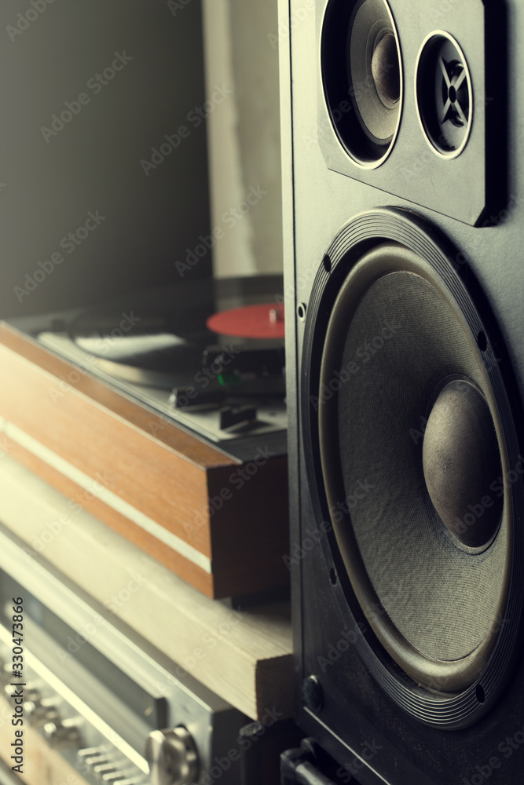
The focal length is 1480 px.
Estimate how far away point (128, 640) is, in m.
1.404
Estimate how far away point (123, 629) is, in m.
1.439
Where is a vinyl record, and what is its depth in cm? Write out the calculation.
Location: (168, 327)
Edges: (85, 351), (280, 297)
Size in pixels = √((280 - 85)² + (351 - 297)²) = 202 px
True size ≈ 22.2 cm
Distance = focal length · true size / size in pixels = 1480 · 22.2 / 202 = 162.7 cm
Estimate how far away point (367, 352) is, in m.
1.046
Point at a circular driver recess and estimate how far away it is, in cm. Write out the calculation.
Location: (443, 95)
Edges: (438, 31), (449, 158)
Size in pixels = √((449 - 438)² + (158 - 31)²) = 127 px
True size ≈ 8.0 cm
Distance = focal length · true size / size in pixels = 1480 · 8.0 / 127 = 93.2 cm
